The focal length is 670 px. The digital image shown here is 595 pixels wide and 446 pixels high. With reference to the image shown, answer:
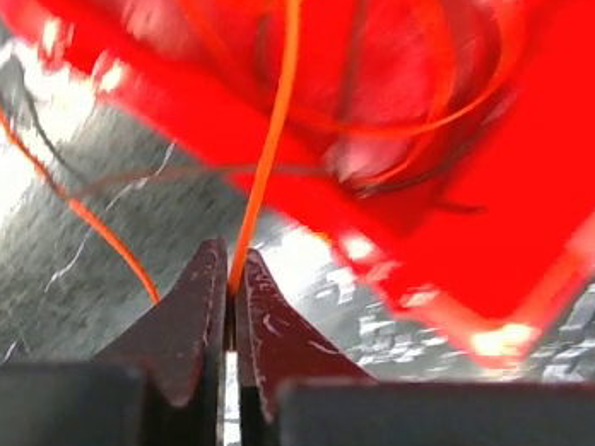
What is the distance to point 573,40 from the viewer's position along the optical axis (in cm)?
21.3

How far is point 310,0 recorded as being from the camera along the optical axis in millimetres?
214

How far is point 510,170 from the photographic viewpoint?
0.645ft

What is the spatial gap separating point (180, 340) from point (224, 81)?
0.141 metres

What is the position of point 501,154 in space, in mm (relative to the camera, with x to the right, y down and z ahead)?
(62, -21, 209)

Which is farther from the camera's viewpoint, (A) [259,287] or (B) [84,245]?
(B) [84,245]

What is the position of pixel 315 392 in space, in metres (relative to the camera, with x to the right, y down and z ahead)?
(0.001, 0.008, 0.034)

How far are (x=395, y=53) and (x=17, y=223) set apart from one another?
0.458 feet

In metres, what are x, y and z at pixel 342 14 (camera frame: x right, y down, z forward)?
(0.015, -0.068, 0.216)

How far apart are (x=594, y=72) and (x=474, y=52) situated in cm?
4.2

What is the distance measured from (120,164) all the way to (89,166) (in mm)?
10

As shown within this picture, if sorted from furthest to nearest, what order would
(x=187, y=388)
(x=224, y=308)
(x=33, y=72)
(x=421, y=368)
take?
(x=421, y=368) > (x=33, y=72) > (x=224, y=308) > (x=187, y=388)

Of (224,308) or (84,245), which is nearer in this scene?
(224,308)

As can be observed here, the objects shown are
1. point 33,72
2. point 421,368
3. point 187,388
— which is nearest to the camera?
point 187,388

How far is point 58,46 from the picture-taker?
5.45 inches

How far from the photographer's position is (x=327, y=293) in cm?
24.1

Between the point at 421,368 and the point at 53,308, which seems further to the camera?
the point at 421,368

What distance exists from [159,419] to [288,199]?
116mm

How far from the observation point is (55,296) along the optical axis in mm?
228

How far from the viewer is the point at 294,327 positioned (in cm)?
9.8

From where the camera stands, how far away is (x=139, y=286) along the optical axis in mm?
231

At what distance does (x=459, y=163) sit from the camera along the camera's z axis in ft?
0.753

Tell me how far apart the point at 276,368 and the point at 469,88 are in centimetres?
16.8
